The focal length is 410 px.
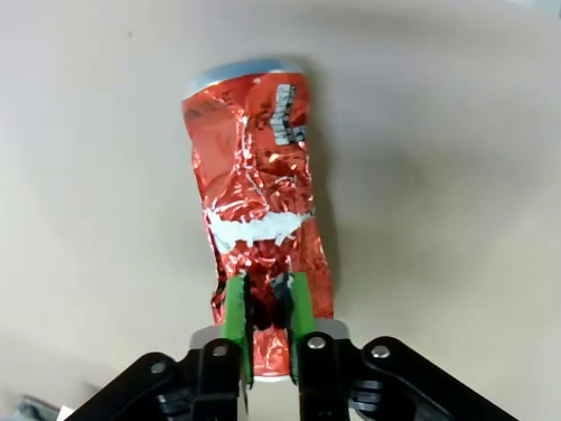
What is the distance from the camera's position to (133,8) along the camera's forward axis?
174 mm

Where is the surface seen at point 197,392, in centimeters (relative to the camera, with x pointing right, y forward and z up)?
(-1.9, 8.9, -4.4)

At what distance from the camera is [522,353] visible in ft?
0.589

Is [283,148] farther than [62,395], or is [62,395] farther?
[62,395]

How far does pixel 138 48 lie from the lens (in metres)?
0.178

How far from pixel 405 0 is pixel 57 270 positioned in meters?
0.238

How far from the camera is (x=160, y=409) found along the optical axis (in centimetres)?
9.4

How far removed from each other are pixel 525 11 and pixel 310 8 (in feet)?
0.320

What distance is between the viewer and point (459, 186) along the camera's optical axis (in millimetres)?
168

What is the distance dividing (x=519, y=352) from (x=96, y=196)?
0.239 meters

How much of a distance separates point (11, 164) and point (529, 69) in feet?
0.922

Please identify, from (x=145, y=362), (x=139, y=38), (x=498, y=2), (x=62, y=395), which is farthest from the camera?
(x=62, y=395)

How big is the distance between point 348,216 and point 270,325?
6.2 cm

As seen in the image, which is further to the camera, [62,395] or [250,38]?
[62,395]

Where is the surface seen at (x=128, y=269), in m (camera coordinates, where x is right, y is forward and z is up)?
(-0.083, 0.210, -0.032)

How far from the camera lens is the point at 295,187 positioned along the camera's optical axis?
157 millimetres

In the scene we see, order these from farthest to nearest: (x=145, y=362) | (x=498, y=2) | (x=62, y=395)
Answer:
(x=62, y=395) → (x=498, y=2) → (x=145, y=362)

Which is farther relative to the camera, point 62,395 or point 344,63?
point 62,395

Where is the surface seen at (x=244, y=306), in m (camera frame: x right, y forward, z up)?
(-0.012, 0.130, -0.031)

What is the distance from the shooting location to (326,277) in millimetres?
165

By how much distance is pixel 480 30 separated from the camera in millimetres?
149

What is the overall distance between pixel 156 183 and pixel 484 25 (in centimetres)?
17.0

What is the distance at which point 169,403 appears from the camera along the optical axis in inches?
3.75
